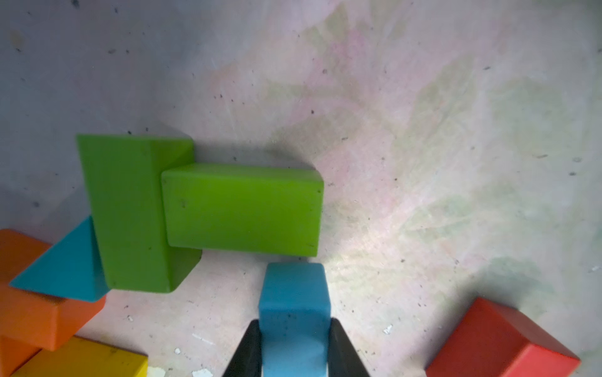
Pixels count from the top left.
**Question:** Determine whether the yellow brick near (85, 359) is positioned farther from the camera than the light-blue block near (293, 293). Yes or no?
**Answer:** yes

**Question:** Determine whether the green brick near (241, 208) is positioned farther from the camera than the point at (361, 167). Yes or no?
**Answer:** no

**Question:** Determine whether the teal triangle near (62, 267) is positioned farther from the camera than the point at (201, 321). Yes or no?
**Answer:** no

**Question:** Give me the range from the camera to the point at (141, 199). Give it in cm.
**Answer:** 7.8 cm

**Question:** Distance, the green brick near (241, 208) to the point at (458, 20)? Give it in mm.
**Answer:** 110 mm

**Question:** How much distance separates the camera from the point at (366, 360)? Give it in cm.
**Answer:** 13.5 cm

